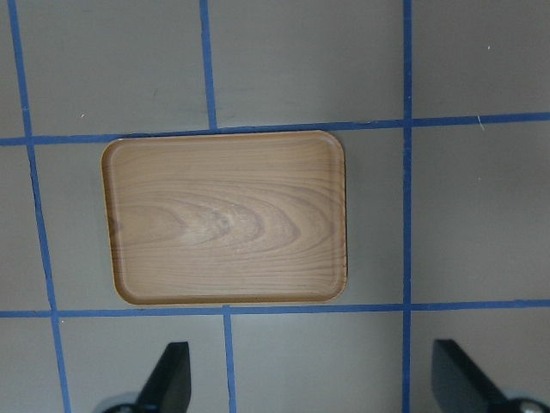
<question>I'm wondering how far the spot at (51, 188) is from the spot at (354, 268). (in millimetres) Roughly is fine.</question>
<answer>417 mm.</answer>
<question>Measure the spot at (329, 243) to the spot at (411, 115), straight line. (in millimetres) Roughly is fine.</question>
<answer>189 mm.</answer>
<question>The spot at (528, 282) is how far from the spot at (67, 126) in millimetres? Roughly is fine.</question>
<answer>633 mm.</answer>
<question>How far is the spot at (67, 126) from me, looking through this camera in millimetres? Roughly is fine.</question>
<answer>516 mm.</answer>
